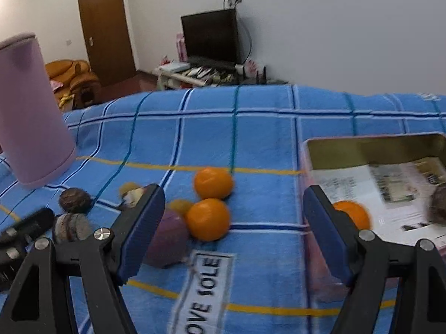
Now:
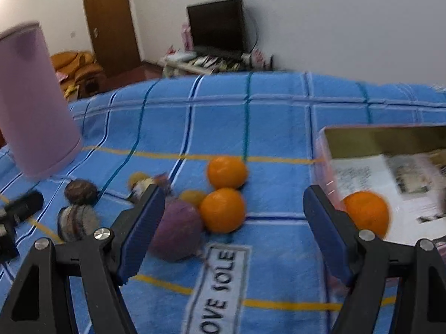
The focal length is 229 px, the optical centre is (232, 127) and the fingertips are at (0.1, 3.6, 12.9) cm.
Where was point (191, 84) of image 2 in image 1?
[181, 96]
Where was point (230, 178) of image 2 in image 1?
[217, 188]
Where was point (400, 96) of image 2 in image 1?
[387, 106]
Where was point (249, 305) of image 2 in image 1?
[232, 309]
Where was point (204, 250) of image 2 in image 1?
[190, 256]
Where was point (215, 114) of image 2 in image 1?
[204, 126]
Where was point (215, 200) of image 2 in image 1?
[201, 210]
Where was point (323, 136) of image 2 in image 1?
[306, 148]
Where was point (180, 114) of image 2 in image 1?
[170, 126]
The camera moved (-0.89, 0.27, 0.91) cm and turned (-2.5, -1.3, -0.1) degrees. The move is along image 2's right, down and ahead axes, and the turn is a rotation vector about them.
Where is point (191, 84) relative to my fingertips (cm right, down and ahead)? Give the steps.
Match in image 1: (181, 96)
Lens distortion: small
Corrected for the turn = (181, 96) rotated by (2.5, 1.3, 0.1) degrees = (186, 86)
Disparity in x = 186 - 191 = -5 px, too small to triangulate
Estimated depth ≈ 33.1 cm
Right of the camera ≈ -6.1 cm
Down from the camera ≈ -6.5 cm
Offset = (right, down, depth) - fingertips = (-6.1, -6.5, 33.1) - (0.1, 3.6, 12.9) = (-6.2, -10.1, 20.2) cm
Between the fingers? no
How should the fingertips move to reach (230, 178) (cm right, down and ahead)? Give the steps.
Match in image 1: (217, 188)
Lens distortion: small
Corrected for the turn = (217, 188) rotated by (2.5, 1.3, 0.1) degrees = (222, 177)
Disparity in x = 222 - 230 = -8 px, too small to triangulate
Estimated depth ≈ 21.2 cm
Right of the camera = (x - centre x) · depth / focal length = (230 - 232) · 21.2 / 229 = -0.2 cm
Down from the camera = (y - centre y) · depth / focal length = (178 - 127) · 21.2 / 229 = 4.7 cm
Offset = (right, down, depth) - fingertips = (-0.2, 4.7, 21.2) - (0.1, 3.6, 12.9) = (-0.3, 1.1, 8.3) cm
Between the fingers? no
